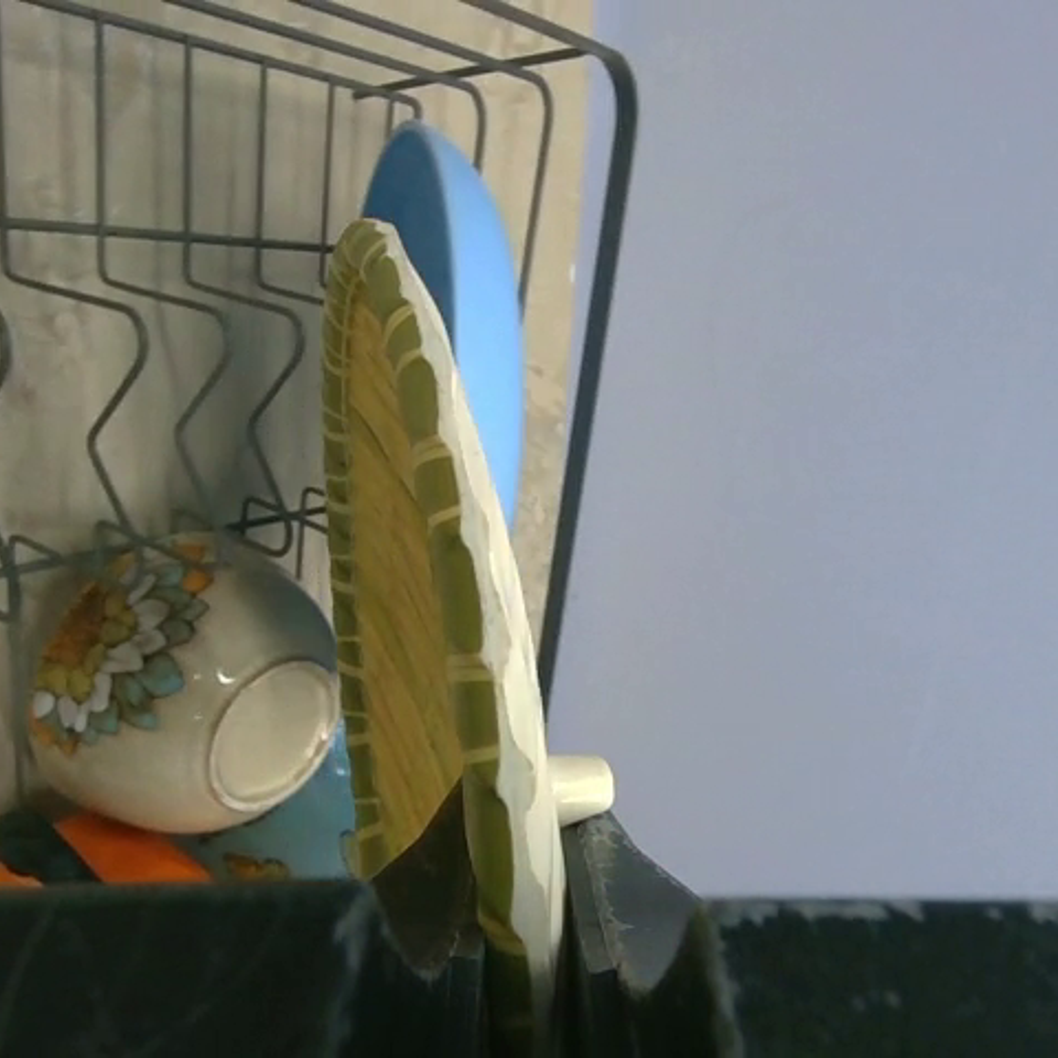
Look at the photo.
Which vertical direction in the frame gets the green-patterned-rim plate at pixel (378, 287) over to the white bowl at pixel (184, 695)?
down

So in this shot, is the green-patterned-rim plate at pixel (378, 287) right or left of the white bowl at pixel (184, 695)?
right

Please say whether the white bowl at pixel (184, 695) is too wide for gripper fingers that open to 20 cm. Return a boolean.
false

Which horizontal direction in the frame leads the rack at pixel (100, 155) to the blue plate at pixel (430, 197)?
right

Compared with the white bowl at pixel (184, 695), is the green-patterned-rim plate at pixel (378, 287) closer to the camera or farther from it?
closer

